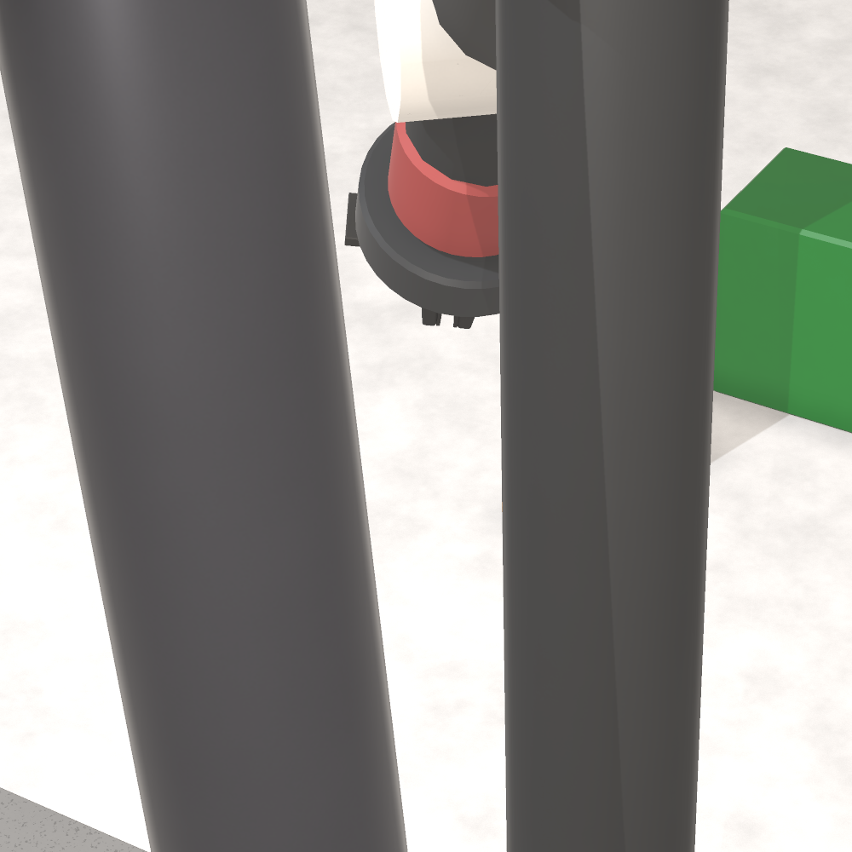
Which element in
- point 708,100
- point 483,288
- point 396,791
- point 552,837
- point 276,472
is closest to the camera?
point 276,472

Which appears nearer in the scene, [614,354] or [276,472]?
[276,472]

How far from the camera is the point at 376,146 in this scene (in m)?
1.00

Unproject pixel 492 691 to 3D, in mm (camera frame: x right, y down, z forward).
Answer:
(57, 228, 2266)

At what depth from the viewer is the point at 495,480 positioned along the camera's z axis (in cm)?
251.8

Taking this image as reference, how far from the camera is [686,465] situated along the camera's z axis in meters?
0.71

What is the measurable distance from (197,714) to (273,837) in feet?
0.12

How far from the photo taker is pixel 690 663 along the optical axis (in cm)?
75.1

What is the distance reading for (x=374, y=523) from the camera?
2.47 m

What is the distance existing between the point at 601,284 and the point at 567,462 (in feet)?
0.19

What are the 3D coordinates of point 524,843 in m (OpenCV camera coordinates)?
(0.030, 0.125, 0.790)

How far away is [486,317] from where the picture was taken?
9.045 feet

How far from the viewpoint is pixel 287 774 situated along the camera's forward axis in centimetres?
54.8

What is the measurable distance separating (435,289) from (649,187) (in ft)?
1.10

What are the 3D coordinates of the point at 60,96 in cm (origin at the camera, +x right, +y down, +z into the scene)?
(-6.4, -5.8, 46.3)

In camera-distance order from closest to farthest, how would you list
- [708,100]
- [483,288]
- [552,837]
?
[708,100], [552,837], [483,288]

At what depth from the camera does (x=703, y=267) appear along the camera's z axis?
2.222ft

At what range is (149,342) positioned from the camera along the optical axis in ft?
1.60

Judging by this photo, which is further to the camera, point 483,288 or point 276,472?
point 483,288

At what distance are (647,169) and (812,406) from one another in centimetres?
195.1

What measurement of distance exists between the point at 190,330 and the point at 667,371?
0.23 metres

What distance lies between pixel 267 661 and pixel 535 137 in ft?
0.59

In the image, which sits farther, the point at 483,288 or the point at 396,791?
the point at 483,288
